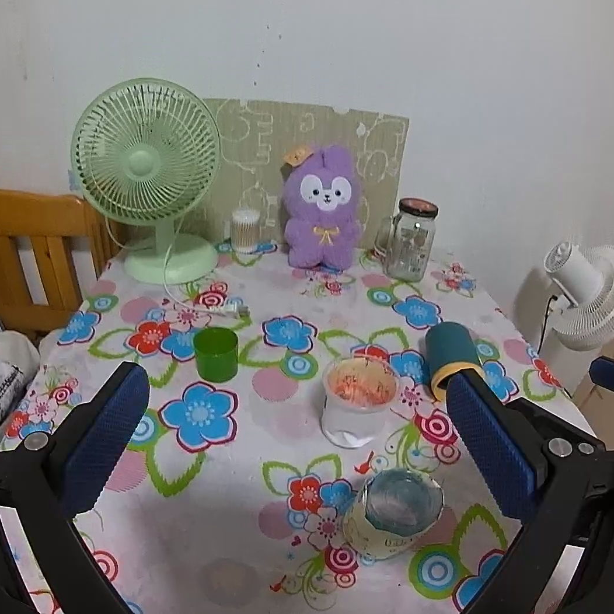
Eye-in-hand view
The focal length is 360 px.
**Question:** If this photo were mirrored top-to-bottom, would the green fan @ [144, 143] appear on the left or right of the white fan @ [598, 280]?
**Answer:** left

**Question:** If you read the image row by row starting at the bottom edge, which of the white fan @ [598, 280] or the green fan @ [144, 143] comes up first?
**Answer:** the white fan

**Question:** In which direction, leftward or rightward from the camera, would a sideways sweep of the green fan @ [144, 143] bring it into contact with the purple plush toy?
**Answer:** rightward

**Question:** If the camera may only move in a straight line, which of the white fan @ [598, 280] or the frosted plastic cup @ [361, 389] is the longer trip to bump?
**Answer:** the white fan

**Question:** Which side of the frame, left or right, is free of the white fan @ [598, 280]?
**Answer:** left

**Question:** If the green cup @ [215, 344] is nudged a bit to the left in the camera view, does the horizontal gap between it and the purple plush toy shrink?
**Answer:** no

